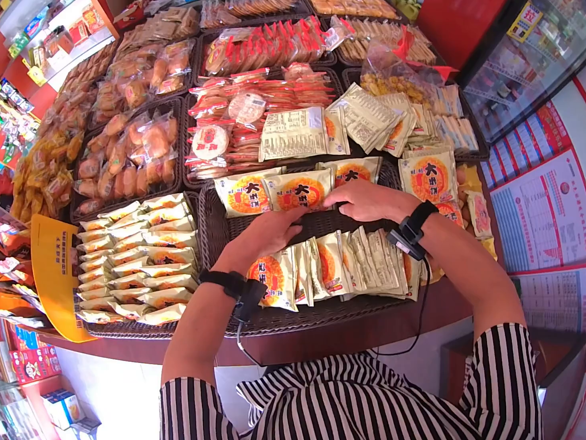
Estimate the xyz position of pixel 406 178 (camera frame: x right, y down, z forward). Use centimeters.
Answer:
(22.6, -8.5, 44.8)

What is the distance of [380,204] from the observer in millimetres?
338

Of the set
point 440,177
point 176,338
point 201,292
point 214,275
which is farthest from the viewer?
point 440,177

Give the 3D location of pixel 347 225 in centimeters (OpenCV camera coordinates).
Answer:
(11.4, 1.1, 50.4)

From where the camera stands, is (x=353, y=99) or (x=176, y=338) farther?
(x=353, y=99)

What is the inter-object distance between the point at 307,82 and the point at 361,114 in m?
0.168

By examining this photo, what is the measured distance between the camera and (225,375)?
1163 mm

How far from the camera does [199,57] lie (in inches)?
22.81

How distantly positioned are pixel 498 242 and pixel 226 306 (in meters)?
1.763

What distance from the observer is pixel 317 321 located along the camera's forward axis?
1.297 ft

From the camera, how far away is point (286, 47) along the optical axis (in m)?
0.560

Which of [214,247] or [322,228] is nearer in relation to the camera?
[214,247]

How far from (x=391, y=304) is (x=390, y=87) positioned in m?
0.535

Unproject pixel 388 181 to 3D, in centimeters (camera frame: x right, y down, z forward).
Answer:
(19.5, -8.1, 47.1)

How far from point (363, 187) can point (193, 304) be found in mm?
297

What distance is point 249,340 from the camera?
0.480 metres

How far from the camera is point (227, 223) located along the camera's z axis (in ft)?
1.625

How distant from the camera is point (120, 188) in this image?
1.642 feet

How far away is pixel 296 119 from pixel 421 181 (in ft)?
0.906

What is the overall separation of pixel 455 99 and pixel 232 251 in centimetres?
72.8

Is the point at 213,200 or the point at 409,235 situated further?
the point at 213,200

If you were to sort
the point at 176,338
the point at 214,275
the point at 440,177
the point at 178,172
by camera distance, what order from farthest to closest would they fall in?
1. the point at 178,172
2. the point at 440,177
3. the point at 214,275
4. the point at 176,338

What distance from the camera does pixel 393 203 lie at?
0.323 meters
